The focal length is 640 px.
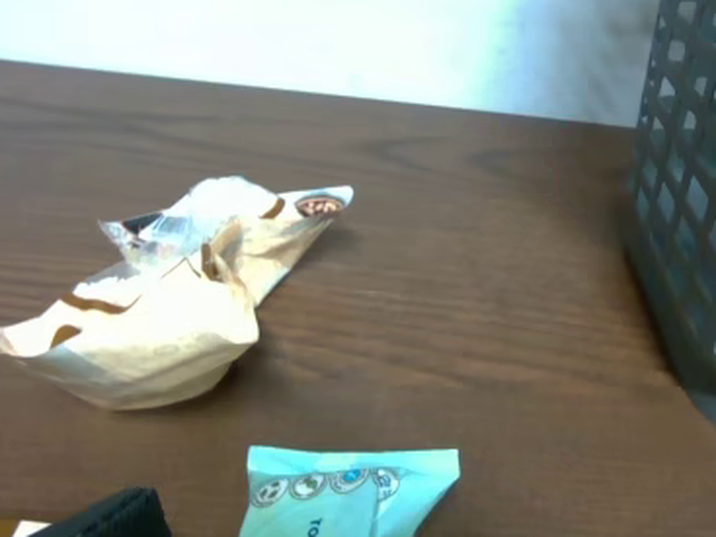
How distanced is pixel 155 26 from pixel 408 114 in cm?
22.9

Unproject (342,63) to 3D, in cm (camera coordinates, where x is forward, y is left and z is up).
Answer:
(58.7, 1.1, 18.3)

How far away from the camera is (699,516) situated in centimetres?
25.2

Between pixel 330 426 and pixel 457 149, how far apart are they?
0.305 meters

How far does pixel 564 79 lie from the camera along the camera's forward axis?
0.566 m

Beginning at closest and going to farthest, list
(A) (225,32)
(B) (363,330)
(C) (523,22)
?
1. (B) (363,330)
2. (C) (523,22)
3. (A) (225,32)

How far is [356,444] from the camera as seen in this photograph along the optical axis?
28.5cm

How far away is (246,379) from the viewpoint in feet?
1.040

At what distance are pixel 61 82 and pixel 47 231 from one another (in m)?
0.229

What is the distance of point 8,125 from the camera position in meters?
0.520

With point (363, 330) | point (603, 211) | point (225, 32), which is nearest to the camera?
point (363, 330)

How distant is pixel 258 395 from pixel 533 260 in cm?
19.6

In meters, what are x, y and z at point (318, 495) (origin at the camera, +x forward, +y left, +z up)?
(0.217, 0.013, -0.077)

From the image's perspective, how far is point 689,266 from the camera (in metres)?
0.291

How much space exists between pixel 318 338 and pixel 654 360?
0.604 feet

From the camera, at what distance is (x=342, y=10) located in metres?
0.561

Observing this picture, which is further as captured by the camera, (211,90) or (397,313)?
(211,90)

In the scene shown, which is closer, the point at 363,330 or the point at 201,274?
the point at 201,274

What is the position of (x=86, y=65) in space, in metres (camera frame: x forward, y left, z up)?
(0.618, 0.236, 0.179)

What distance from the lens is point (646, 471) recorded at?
271mm

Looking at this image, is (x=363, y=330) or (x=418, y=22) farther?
(x=418, y=22)

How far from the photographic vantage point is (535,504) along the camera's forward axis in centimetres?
25.9

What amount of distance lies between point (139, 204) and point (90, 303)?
0.170m
